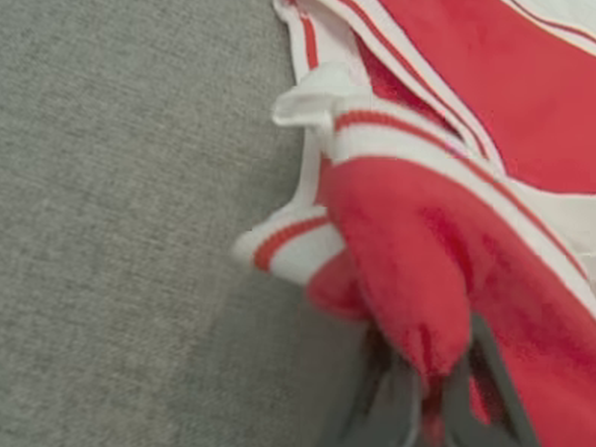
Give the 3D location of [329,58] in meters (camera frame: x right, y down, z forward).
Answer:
(0.010, -0.046, 0.209)

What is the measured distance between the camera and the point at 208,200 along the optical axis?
16.8 centimetres

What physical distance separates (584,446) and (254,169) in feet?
0.321

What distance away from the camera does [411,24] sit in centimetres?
23.1

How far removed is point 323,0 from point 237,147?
6.2cm

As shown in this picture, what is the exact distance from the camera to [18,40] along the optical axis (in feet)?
0.591

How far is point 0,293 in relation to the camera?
0.456ft

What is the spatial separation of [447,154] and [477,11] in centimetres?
16.7

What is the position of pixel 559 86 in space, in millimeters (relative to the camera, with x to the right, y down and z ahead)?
(88, -46, 242)

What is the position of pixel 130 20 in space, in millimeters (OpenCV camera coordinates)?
(-41, -51, 198)

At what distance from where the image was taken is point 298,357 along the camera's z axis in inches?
5.91

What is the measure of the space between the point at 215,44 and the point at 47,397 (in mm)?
109

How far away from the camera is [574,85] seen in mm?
245

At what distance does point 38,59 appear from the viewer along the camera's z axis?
0.178 meters

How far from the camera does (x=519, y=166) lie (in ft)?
0.668

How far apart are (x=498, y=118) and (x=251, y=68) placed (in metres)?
0.075

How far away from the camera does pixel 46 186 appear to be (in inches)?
6.17
